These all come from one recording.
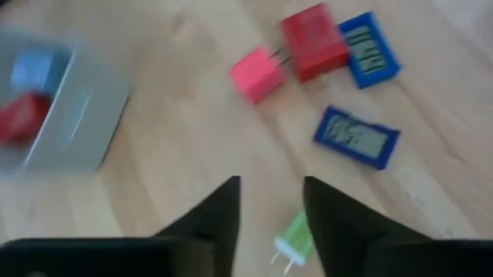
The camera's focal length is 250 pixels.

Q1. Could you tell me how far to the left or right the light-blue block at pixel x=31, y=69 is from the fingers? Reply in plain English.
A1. 10.5 in to the left to line up with the light-blue block at pixel x=31, y=69.

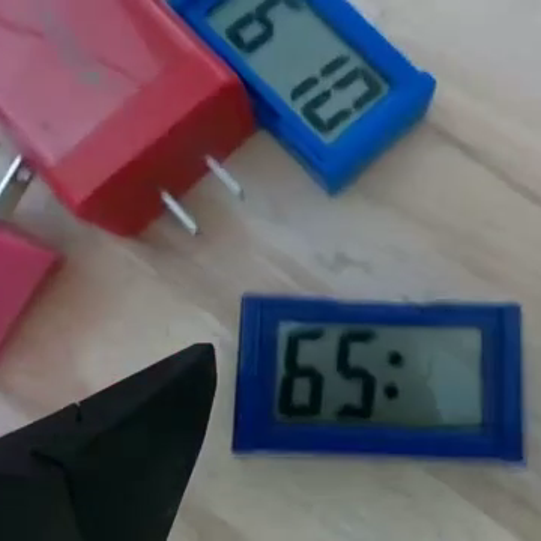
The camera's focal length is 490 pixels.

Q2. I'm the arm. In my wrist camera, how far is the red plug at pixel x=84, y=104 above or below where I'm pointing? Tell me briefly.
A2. 2.1 in up.

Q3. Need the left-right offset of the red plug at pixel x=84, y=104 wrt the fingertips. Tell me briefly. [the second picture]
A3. It comes to 2.4 in to the left.

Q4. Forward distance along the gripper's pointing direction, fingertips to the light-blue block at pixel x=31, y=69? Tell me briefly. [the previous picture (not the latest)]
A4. Approx. 8.0 in.

